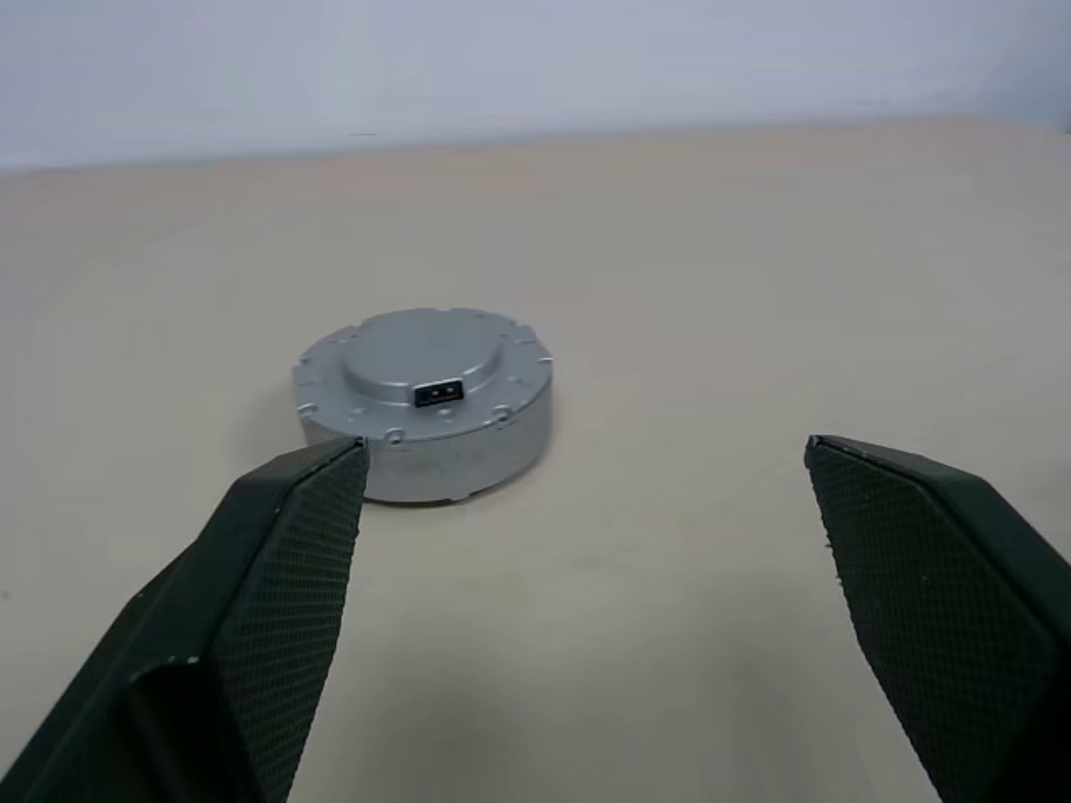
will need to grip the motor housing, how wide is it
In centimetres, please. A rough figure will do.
Roughly 8 cm.
